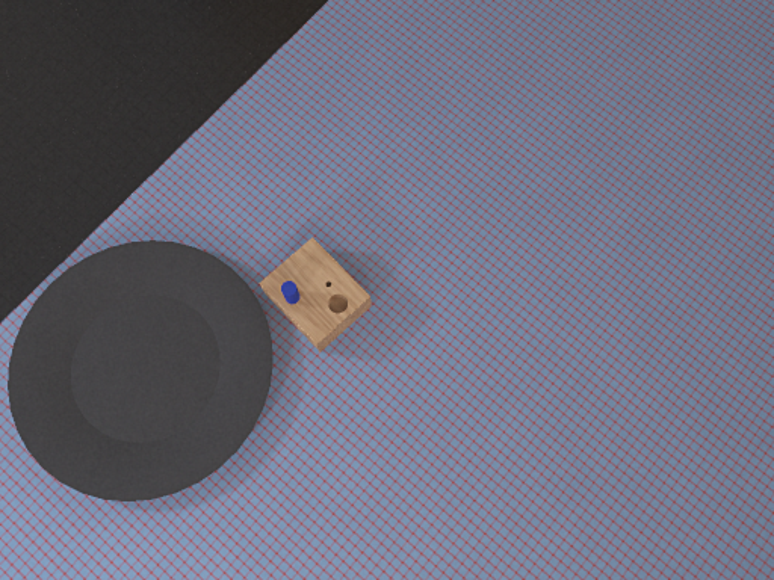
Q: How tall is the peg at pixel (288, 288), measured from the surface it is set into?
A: 1.1 inches
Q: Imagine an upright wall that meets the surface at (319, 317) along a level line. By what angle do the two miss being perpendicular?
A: 0 deg
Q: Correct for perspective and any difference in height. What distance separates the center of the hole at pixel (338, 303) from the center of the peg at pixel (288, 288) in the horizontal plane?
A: 1.7 inches
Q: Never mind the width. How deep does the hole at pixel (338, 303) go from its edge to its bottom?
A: 0.5 inches
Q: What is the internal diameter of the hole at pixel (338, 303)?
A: 0.7 inches
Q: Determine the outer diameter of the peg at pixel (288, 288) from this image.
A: 0.5 inches
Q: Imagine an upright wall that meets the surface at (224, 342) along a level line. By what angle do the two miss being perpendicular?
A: 17 deg
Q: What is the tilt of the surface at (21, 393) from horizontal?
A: 13 deg
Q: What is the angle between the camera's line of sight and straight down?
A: 16 deg
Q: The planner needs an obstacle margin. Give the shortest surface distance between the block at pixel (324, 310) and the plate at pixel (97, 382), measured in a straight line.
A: 0.4 inches
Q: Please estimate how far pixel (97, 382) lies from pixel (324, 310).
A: 8.8 inches
